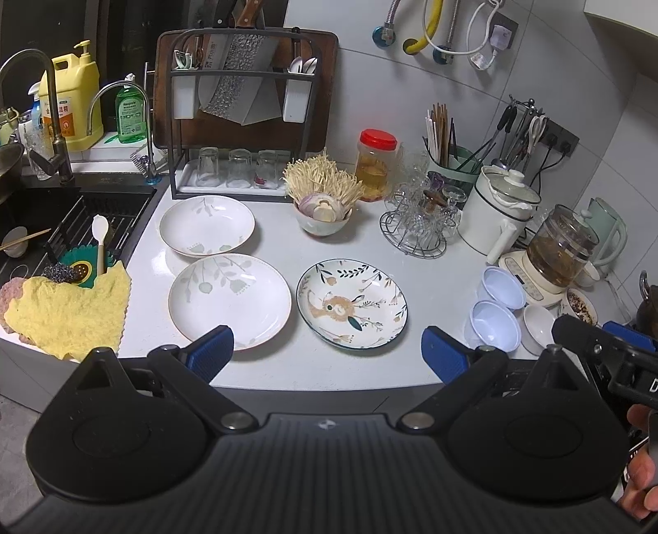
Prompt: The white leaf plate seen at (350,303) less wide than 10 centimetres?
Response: No.

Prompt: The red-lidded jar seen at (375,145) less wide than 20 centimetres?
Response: Yes.

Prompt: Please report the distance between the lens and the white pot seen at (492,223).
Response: Somewhere near 66.0 centimetres.

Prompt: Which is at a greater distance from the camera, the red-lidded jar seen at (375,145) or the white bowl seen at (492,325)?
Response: The red-lidded jar is the farther one.

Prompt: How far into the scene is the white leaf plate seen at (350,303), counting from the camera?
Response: Depth: 50.9 centimetres.

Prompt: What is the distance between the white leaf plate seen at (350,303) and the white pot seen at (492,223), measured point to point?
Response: That's roughly 41.6 centimetres.

